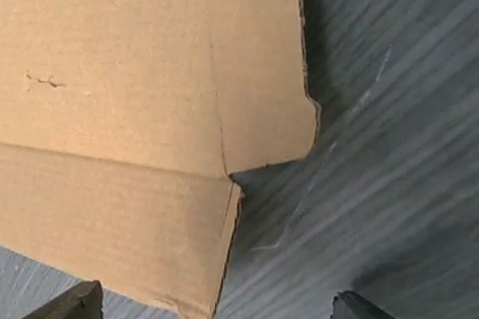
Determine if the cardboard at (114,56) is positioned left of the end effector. yes
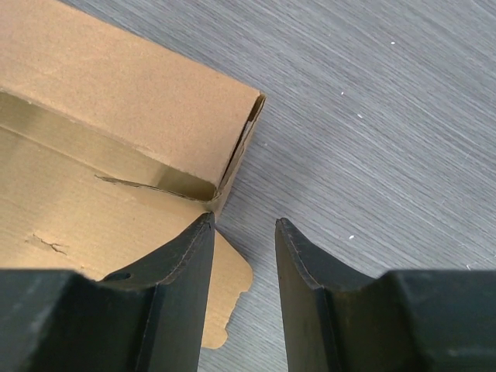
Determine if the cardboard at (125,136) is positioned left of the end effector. yes
